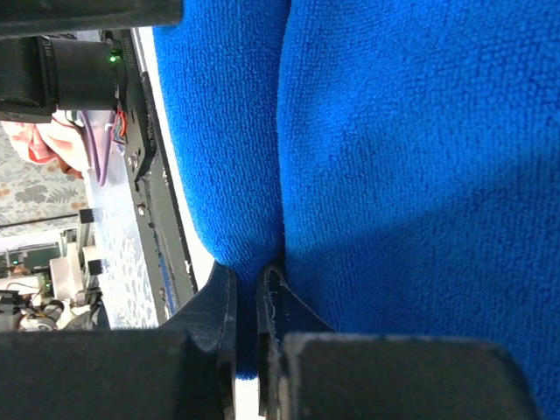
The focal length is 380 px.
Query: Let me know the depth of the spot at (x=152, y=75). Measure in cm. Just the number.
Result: 30.3
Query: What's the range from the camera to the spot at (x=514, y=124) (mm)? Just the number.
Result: 73
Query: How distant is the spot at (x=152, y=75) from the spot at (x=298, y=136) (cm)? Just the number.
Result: 23.5
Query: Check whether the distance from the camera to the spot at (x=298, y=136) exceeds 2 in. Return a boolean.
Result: True
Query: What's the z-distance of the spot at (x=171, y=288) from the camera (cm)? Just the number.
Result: 33.0
